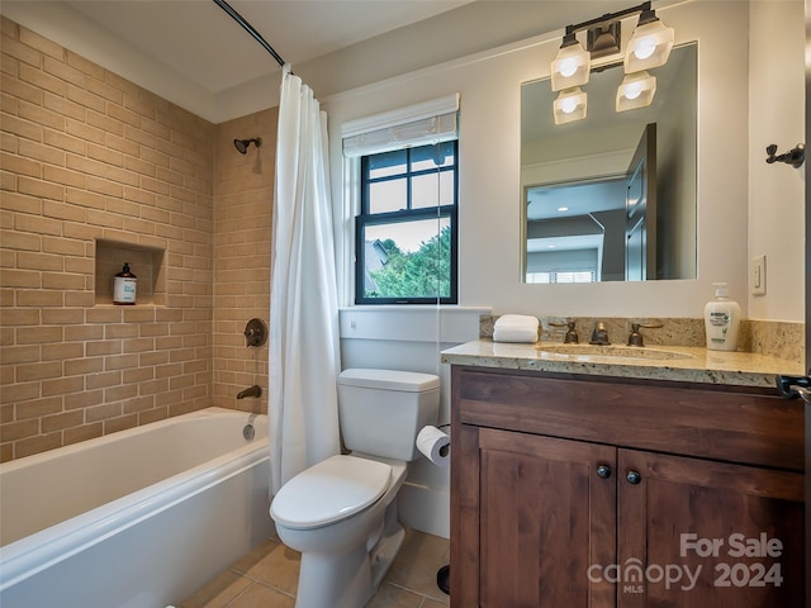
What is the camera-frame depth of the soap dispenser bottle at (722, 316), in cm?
111.9
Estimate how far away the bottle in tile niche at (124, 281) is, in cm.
182.1
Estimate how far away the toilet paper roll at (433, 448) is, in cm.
124.7
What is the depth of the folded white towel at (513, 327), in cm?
131.4
